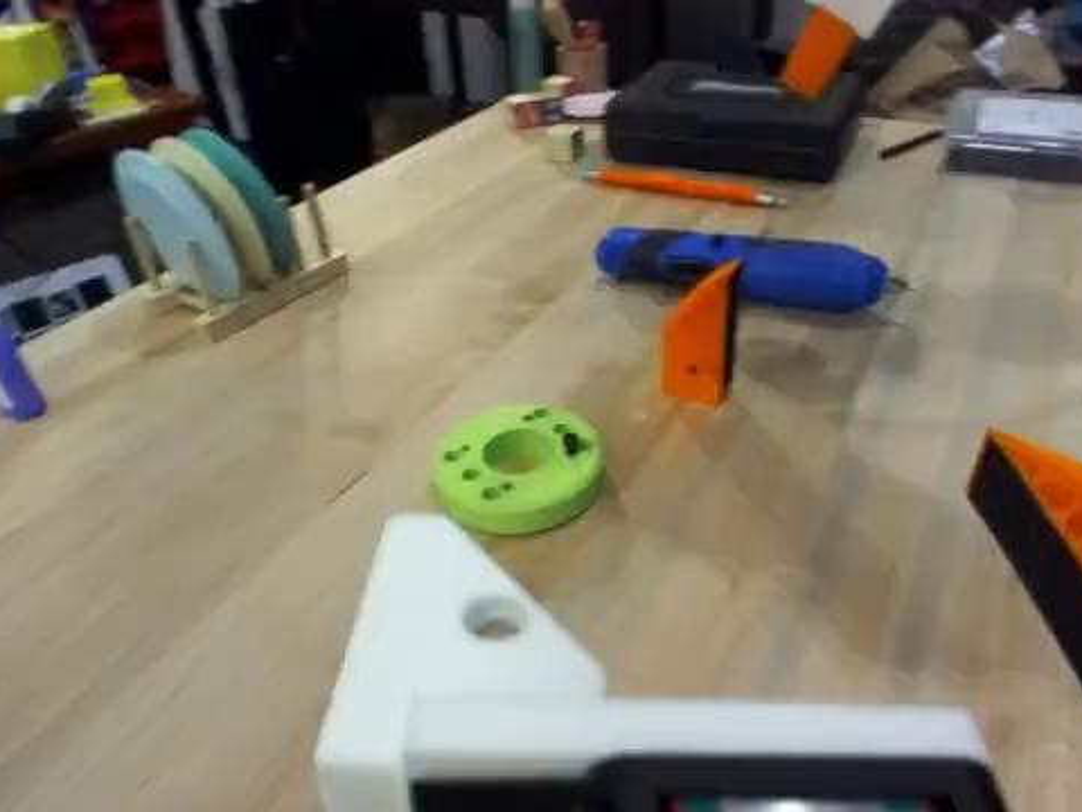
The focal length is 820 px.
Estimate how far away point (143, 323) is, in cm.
60.0
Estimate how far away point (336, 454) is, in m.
0.467
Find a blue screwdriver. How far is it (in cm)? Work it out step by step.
Pixel: (810, 274)
Endpoints: (744, 298), (750, 235)
Size in the image = √((750 − 744)² + (298 − 235)²) = 63 px
Actual size ≈ 4.4 cm
Depth = focal length × actual size / size in the image = 820 × 4.4 / 63 = 57.3 cm
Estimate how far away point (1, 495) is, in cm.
45.1
